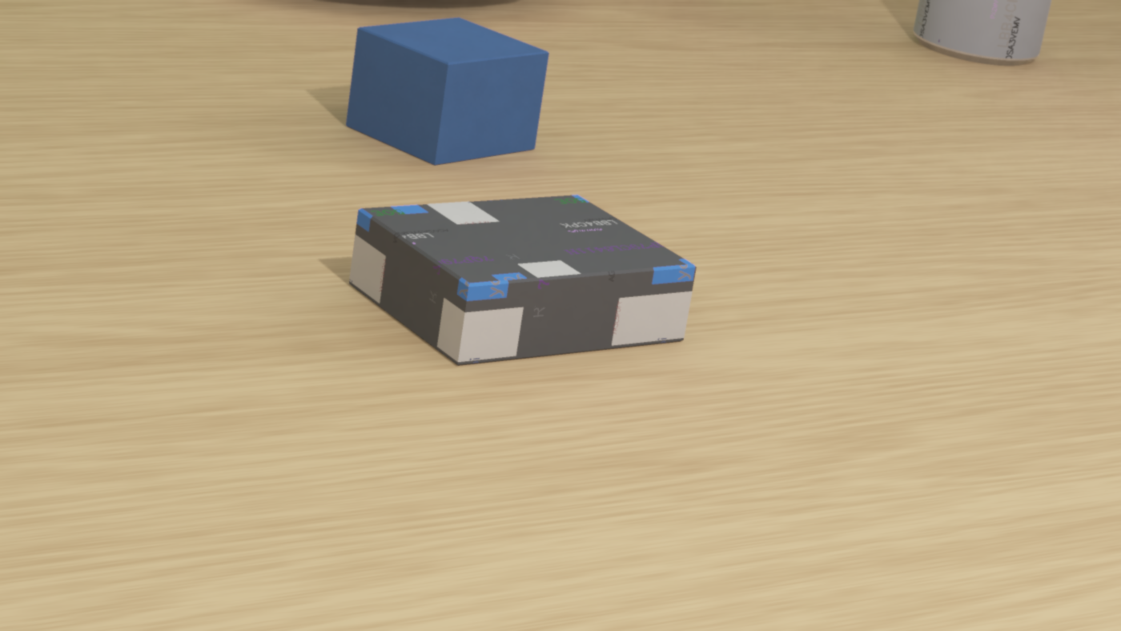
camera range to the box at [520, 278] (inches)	28.0
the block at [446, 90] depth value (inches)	34.8
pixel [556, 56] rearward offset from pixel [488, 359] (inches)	14.4
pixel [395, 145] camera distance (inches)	35.7
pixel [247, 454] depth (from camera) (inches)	24.8
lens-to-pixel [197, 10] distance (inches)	41.9
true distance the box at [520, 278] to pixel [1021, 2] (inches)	21.7
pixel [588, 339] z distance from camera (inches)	28.9
